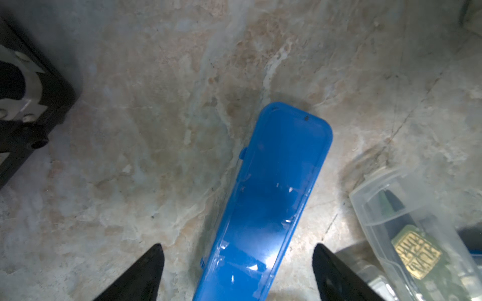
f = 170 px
Input: Hey, is the blue plastic case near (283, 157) within 10 centimetres of your fingertips right now? Return a boolean.
Output: True
